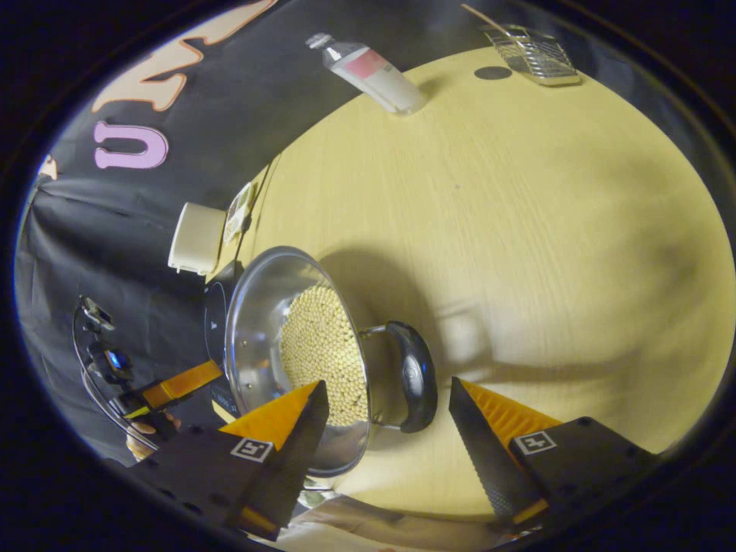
depth reading for pixel (399, 192) (cm) = 25.9
depth to pixel (501, 346) (cm) = 16.8
pixel (190, 296) vs pixel (317, 375) depth delta (cm) = 66.2
nearest to cam (pixel (183, 196)|pixel (359, 366)) = pixel (359, 366)
depth at pixel (432, 176) (cm) = 23.4
pixel (501, 346)–pixel (359, 366) distance (cm) = 14.7
